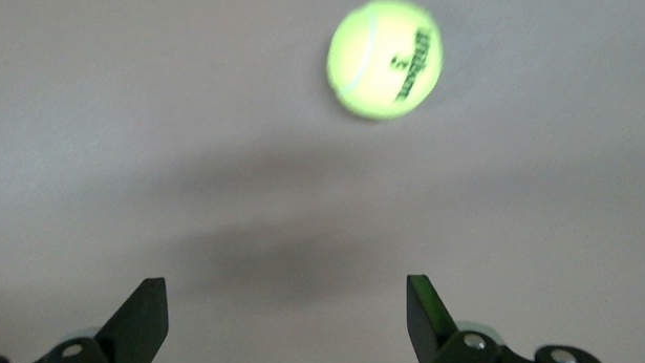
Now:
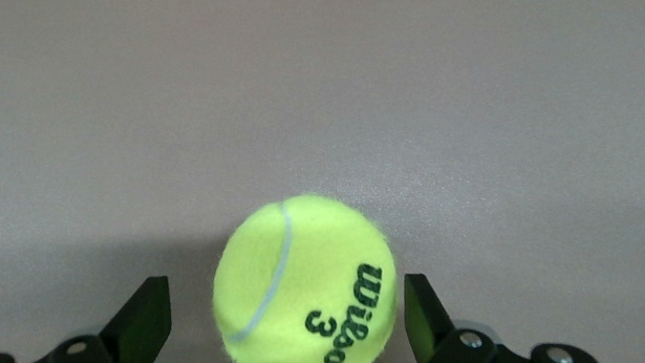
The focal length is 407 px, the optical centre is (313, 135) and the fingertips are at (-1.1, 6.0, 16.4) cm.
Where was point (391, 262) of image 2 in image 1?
[437, 35]
